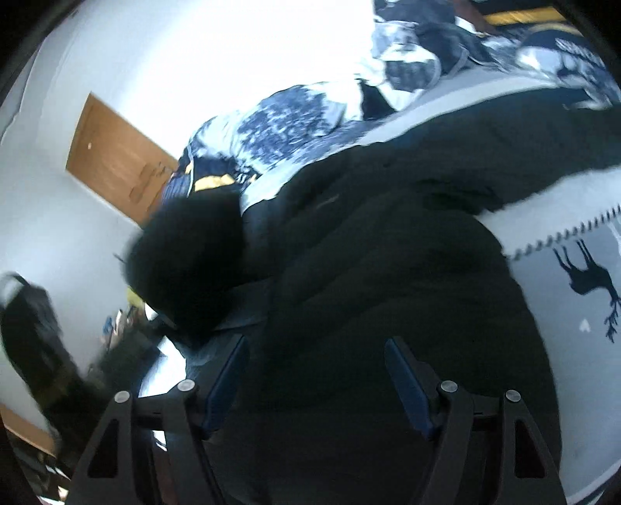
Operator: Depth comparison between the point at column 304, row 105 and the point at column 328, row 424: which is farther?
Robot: the point at column 304, row 105
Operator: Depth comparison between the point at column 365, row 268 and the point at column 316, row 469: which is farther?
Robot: the point at column 365, row 268
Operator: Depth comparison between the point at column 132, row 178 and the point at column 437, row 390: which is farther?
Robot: the point at column 132, row 178
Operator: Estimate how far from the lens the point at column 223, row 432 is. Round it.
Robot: 23 cm
